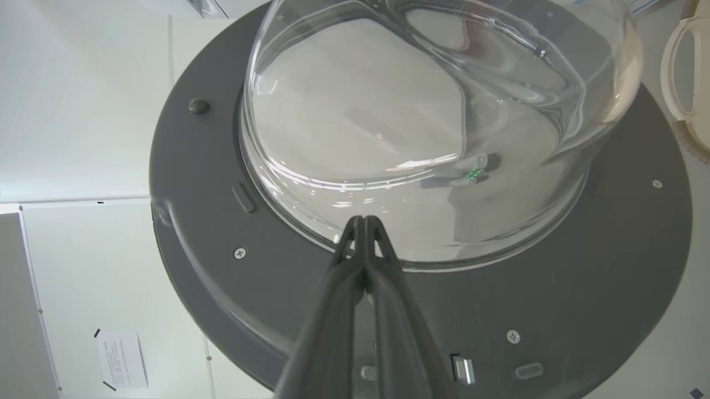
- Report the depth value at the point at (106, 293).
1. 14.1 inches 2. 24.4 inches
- 2.
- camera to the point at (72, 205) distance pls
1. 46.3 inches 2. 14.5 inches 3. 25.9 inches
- 3.
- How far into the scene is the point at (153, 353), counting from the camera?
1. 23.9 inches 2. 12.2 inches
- 1.
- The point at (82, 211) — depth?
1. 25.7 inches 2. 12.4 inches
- 1.
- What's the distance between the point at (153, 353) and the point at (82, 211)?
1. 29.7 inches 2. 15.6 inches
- 2.
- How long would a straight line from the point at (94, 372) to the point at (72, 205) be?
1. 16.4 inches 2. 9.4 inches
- 1.
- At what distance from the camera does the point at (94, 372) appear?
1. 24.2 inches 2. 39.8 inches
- 1.
